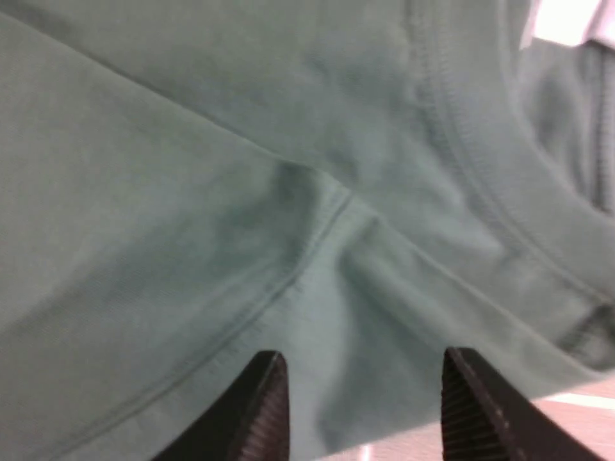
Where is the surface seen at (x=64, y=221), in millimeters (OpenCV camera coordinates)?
(-74, -3, 185)

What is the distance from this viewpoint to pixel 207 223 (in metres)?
0.186

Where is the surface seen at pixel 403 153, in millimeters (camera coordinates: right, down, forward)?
(31, -25, 187)

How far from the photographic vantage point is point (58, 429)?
18.7 centimetres

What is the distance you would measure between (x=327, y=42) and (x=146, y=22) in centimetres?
5.5

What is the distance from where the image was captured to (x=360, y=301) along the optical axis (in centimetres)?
18.9

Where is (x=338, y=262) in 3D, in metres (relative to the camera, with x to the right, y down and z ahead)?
(0.010, 0.011, 0.188)

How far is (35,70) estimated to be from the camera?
18.2 cm

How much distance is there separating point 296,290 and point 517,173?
3.26 inches

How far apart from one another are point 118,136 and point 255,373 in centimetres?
11.0

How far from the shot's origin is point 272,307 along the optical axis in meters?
0.188

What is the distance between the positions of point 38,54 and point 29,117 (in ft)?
0.062

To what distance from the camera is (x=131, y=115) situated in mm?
184

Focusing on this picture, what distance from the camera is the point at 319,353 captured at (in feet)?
0.622

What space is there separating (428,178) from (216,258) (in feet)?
0.240

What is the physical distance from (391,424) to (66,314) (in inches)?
4.30

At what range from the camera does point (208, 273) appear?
7.36 inches

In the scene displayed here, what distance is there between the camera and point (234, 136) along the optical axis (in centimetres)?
18.5
